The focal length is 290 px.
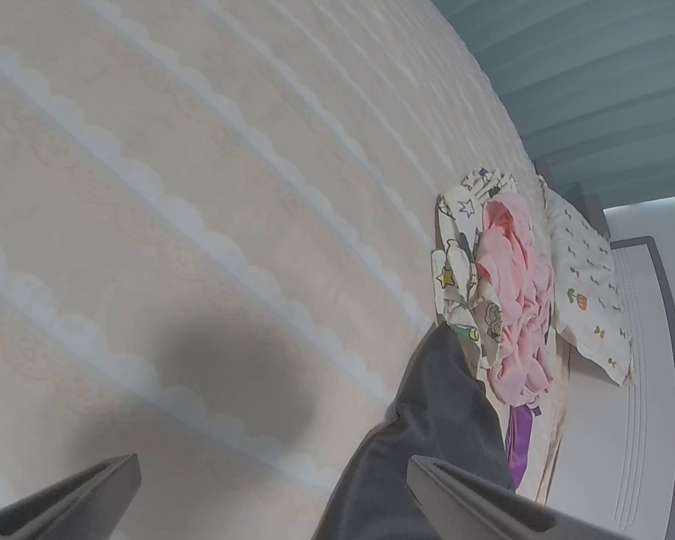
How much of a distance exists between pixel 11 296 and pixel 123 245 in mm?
55

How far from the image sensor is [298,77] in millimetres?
223

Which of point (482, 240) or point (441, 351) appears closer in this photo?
point (441, 351)

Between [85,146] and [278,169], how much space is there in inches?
4.48

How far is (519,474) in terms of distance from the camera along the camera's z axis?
0.415 m

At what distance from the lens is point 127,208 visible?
0.383 feet

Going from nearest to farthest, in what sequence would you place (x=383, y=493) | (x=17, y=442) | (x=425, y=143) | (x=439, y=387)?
(x=17, y=442) → (x=383, y=493) → (x=439, y=387) → (x=425, y=143)

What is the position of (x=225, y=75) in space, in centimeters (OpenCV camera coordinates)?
(-6.8, -13.4, 17.3)

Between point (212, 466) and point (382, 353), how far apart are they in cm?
14.6

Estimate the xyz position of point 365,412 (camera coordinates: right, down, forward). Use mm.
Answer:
(23, 101, 197)

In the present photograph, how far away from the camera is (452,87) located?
53.2 centimetres

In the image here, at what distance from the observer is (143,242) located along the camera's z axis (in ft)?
0.391

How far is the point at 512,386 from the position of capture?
1.207 ft

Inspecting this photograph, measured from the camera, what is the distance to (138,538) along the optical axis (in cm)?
7.9

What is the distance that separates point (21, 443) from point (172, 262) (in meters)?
0.108

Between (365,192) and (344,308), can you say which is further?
(365,192)

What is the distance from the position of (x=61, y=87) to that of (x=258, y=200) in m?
0.130

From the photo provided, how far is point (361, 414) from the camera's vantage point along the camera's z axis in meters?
0.195

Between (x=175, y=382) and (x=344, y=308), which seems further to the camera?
(x=344, y=308)

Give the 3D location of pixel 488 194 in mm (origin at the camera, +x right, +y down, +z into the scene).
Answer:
(199, -102, 378)

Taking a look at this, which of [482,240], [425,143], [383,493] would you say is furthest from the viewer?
[425,143]

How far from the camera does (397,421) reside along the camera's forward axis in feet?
0.682

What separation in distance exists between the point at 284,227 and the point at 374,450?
0.167m
